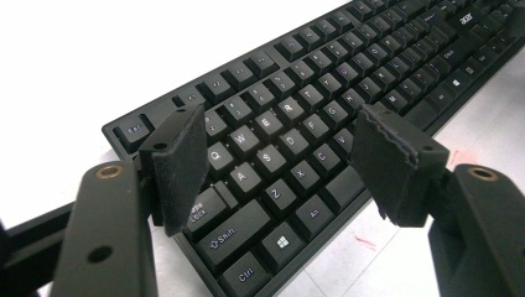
**Question:** Could the gripper sweep through the whole left half of the photo and hit the part of the keyboard @ (404,56)?
**Answer:** no

**Question:** If this image were projected onto a see-through screen, is the keyboard @ (404,56) on the left or right for viewers on the projector's side?
**Answer:** right

